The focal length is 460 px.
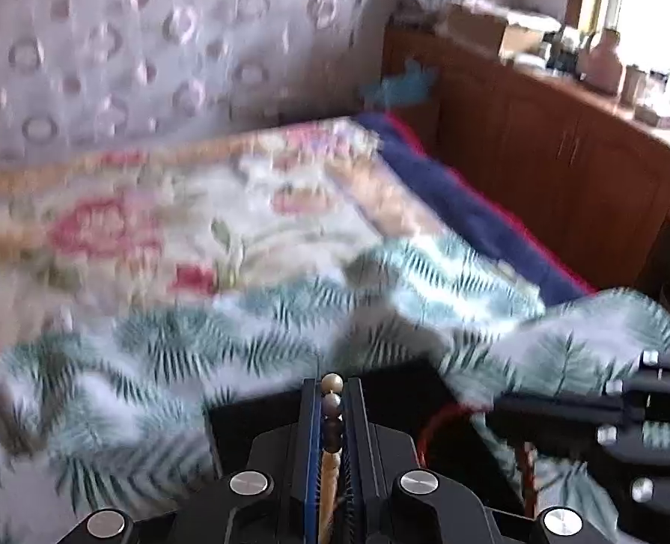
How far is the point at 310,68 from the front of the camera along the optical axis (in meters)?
1.939

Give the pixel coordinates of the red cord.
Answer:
[435, 424]

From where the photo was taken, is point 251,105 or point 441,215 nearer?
point 441,215

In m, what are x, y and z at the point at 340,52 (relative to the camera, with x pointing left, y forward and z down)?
(-0.025, 1.953, -1.009)

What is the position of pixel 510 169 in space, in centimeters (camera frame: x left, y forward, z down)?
(-64.4, 158.1, -37.8)

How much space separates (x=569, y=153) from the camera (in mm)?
1326

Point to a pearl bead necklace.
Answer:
(332, 405)

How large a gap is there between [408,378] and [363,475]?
6.75 inches

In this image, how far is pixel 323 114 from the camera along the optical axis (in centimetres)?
211.6

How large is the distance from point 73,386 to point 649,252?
143.8cm

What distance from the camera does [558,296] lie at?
32.50 inches

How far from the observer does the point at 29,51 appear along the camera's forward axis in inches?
53.05

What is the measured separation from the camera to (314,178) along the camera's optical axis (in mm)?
1136

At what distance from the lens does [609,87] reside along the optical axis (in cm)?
131.8

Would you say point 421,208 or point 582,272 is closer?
point 421,208

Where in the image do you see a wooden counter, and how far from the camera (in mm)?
(596,129), 1207 mm

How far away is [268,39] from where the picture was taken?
1.789 m

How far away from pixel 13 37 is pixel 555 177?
2064 mm

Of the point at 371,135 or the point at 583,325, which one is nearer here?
the point at 583,325

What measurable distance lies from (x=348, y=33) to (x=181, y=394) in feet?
6.082
